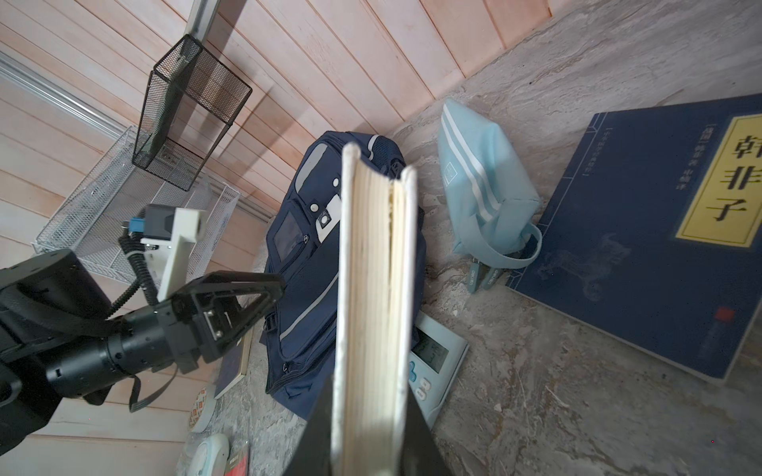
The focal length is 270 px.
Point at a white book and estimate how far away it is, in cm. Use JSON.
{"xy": [377, 397], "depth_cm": 6.4}
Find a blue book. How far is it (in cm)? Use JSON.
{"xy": [647, 265], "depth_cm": 18.8}
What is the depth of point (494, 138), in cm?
27.5
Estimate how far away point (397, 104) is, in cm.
56.5
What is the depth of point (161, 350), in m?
0.25
